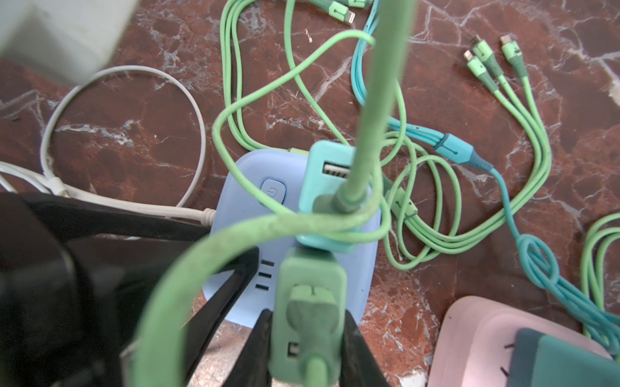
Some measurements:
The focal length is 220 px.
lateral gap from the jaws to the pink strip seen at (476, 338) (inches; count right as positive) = 4
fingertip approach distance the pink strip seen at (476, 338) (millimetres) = 16
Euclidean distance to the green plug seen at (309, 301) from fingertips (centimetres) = 3
